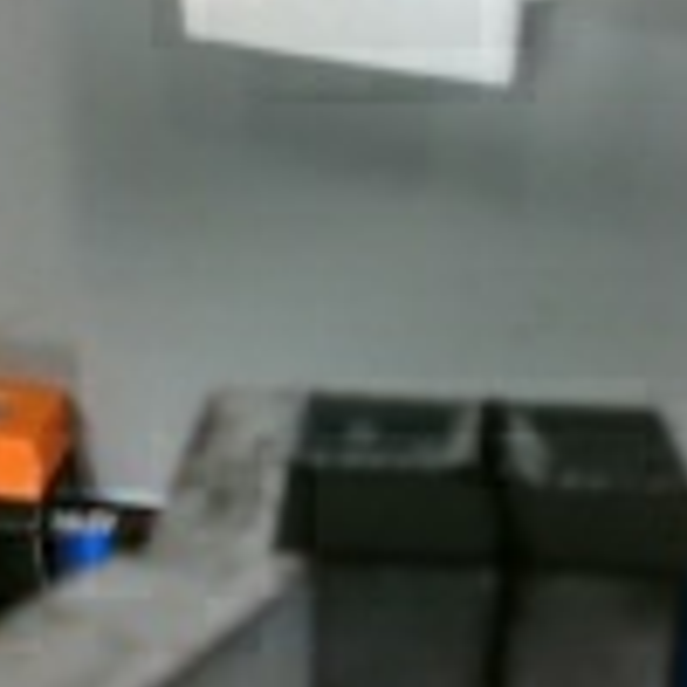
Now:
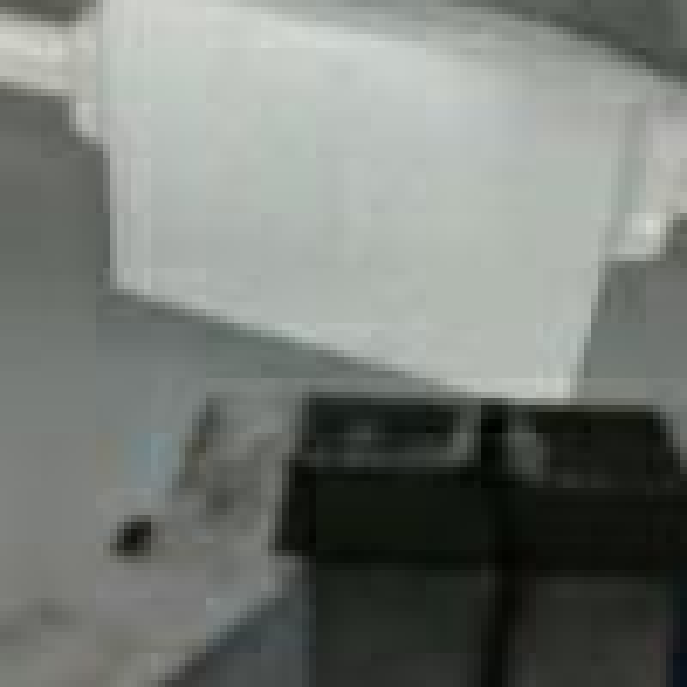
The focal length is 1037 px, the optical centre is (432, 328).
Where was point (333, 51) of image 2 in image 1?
out of view
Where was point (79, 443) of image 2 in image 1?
[160, 223]
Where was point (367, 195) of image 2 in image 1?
out of view
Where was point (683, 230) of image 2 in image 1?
out of view
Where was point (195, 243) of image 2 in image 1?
out of view
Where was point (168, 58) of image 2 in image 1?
out of view
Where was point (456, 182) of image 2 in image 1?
out of view
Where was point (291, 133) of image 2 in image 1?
out of view
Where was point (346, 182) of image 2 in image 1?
out of view
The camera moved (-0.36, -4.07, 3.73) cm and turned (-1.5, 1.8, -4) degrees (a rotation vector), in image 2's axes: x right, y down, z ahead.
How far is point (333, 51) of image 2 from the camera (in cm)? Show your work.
In image 1: out of view, so can't triangulate
Estimated depth ≈ 8.0 cm
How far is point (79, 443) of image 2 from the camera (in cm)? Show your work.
In image 1: (160, 223)
Lens distortion: small
Without the rotation = (160, 223) rotated by (1.5, -1.8, 4) degrees = (133, 174)
Shift in y = 174 - 443 = -269 px
Pixels from centre = 174 - 328 = -154 px
Depth = (focal length · move down - pixels from centre · move ahead) / shift = (1037 · (-4.07) - (-154) · 3.73) / (-269) = (-4220.59 - (-574.42)) / (-269) = -3646.17 / (-269) = 13.6 cm
